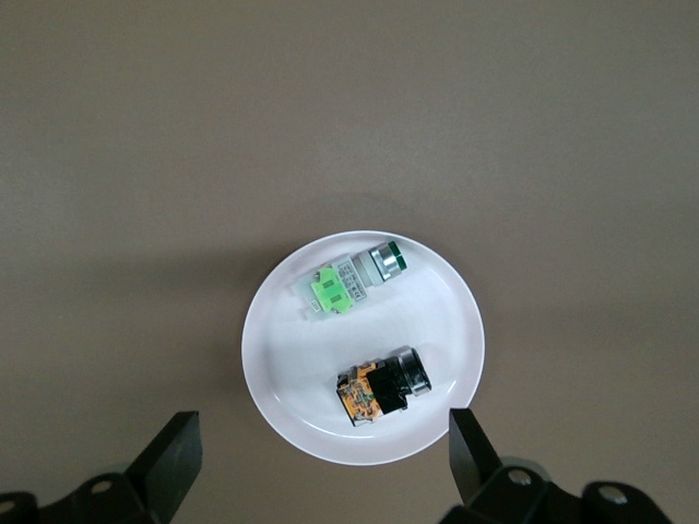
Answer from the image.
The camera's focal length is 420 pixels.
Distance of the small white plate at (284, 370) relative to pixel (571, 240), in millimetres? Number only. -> 250
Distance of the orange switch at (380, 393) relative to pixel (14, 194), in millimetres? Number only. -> 313
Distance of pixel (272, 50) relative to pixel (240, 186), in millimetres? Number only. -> 102
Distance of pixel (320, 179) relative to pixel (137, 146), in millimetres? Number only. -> 139
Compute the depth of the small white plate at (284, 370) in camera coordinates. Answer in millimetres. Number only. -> 336
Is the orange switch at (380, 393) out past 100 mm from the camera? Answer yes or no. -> yes
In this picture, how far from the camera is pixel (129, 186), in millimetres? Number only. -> 318
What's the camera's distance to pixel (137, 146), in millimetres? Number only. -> 314
